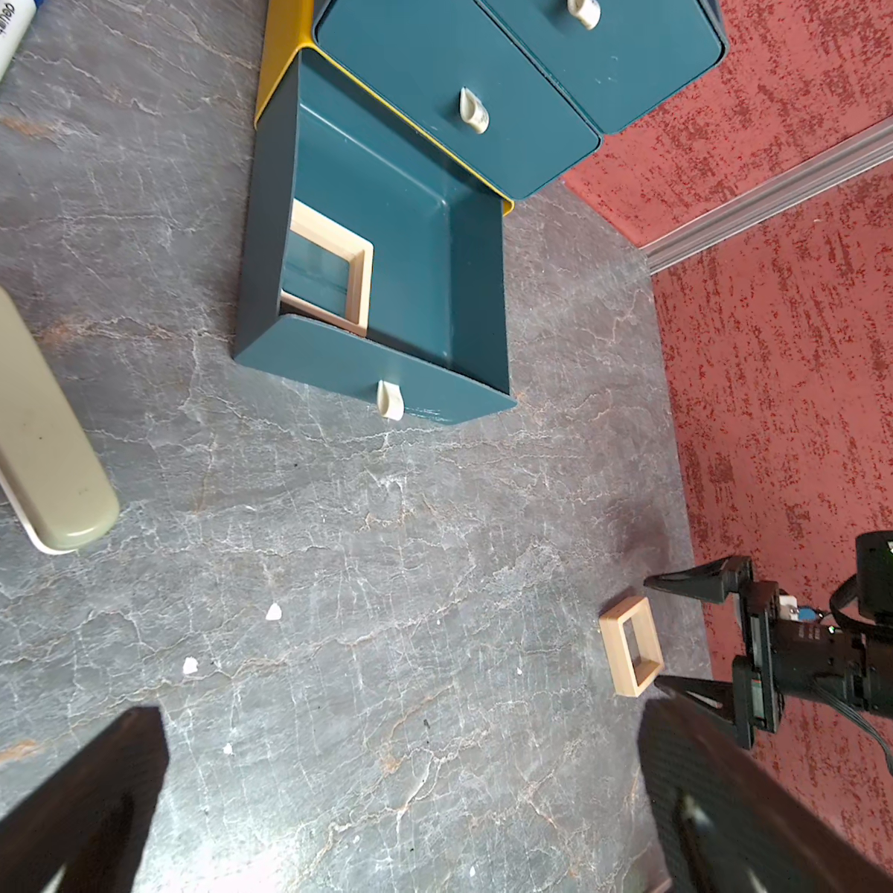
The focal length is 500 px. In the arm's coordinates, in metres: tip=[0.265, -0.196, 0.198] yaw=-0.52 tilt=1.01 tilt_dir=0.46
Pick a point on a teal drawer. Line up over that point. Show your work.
Teal drawer: at (426, 47)
Spot straight below the gripper: (134, 662)
Error right in the picture ≈ 0.075 m
Error up in the picture ≈ 0.302 m
Picture right, in the arm's axes = (cos(yaw), sin(yaw)) = (cos(-0.52), sin(-0.52)) = (0.868, -0.497)
Picture up, in the arm's axes = (-sin(yaw), cos(yaw)) = (0.497, 0.868)
Move = error right × picture right + error up × picture up = 0.075 × (0.868, -0.497) + 0.302 × (0.497, 0.868) = (0.215, 0.225) m
Goal = tip + move = (0.265, -0.196) + (0.215, 0.225) = (0.480, 0.029) m
Length of the move = √(0.215² + 0.225²) = 0.311 m
Lined up already (within 0.02 m)? 0.311 ≥ 0.02, so no
